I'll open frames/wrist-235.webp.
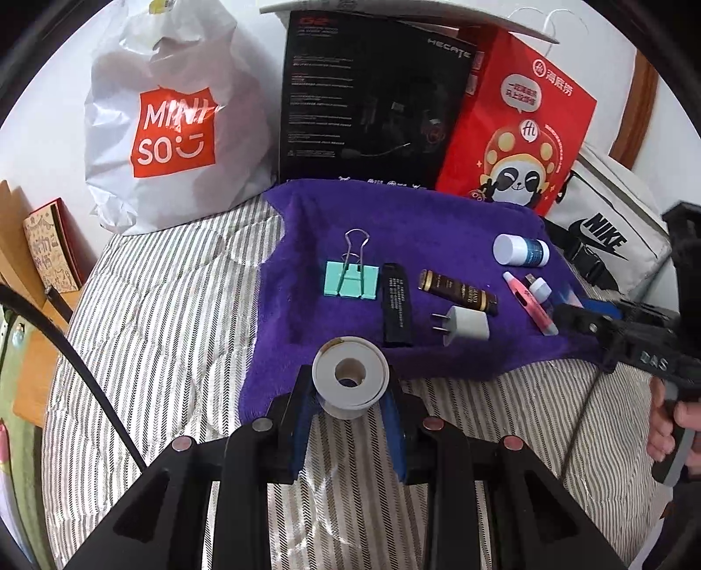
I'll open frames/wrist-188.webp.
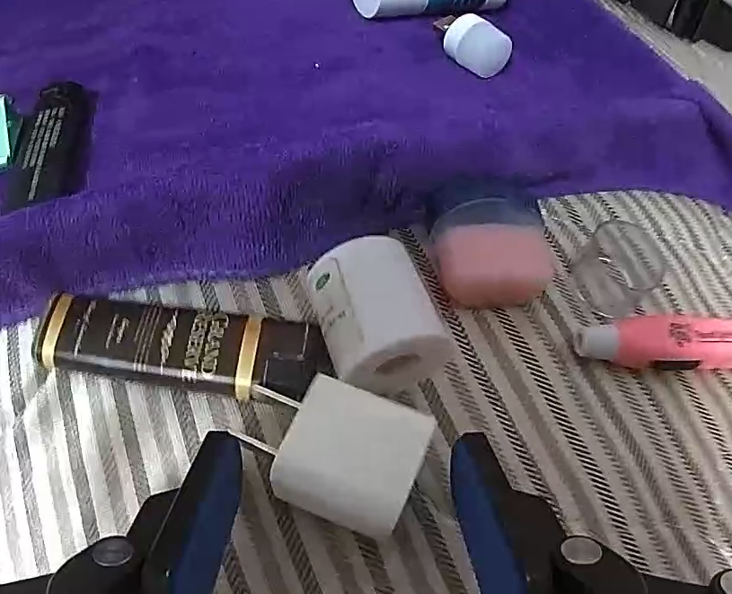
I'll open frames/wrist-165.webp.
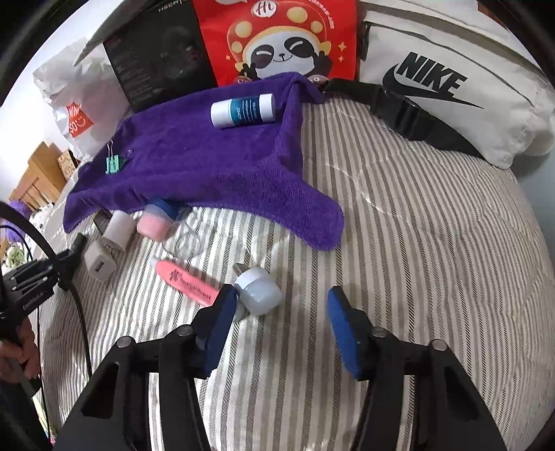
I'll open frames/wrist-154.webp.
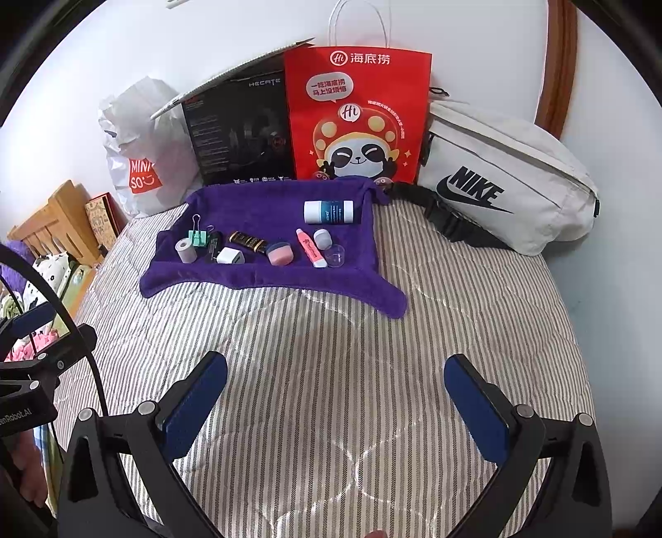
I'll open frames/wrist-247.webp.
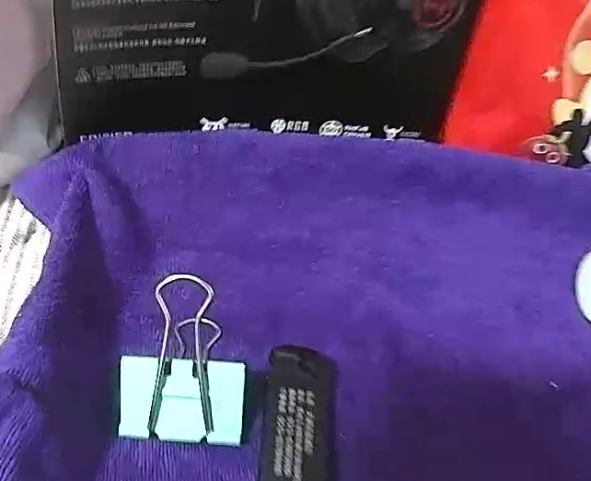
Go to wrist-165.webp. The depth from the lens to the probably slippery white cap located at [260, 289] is 12.1 centimetres.
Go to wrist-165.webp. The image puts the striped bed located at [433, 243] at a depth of 13.9 centimetres.
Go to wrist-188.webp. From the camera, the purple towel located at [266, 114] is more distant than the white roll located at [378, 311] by 6.7 centimetres.
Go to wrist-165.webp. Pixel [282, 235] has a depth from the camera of 16.0 centimetres.
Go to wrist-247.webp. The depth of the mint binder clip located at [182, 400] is 17.2 centimetres.
